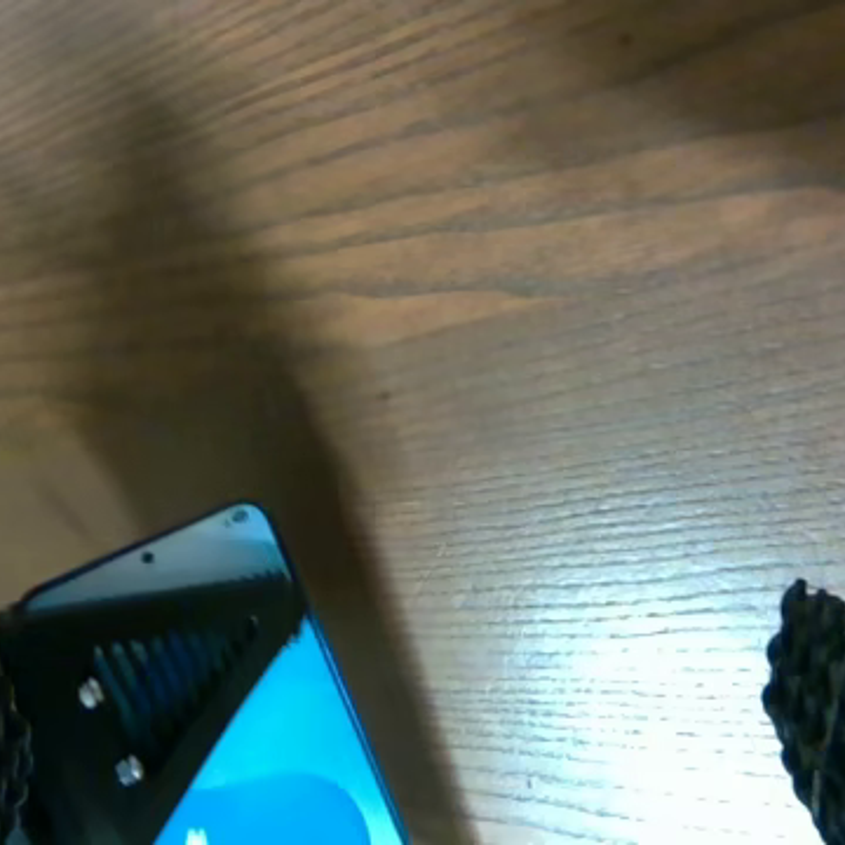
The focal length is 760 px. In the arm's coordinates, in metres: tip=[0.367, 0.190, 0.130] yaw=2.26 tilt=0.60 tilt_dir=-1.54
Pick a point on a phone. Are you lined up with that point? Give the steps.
Phone: pixel (289, 785)
Spot straight below the gripper: (602, 509)
Offset right in the image ≈ -0.079 m
Offset up in the image ≈ -0.084 m
Image right, in the arm's axes = (cos(yaw), sin(yaw)) = (cos(2.26), sin(2.26)) = (-0.636, 0.772)
Image up, in the arm's axes = (-sin(yaw), cos(yaw)) = (-0.772, -0.636)
Move = offset right * image right + offset up * image up = -0.079 * (-0.636, 0.772) + (-0.084) * (-0.772, -0.636) = (0.115, -0.008) m
Target = tip + move = (0.367, 0.190) + (0.115, -0.008) = (0.482, 0.182) m
Length of the move = sqrt(0.115^2 + (-0.008)^2) = 0.115 m
Lined up (within 0.02 m)? 0.115 >= 0.02, so no
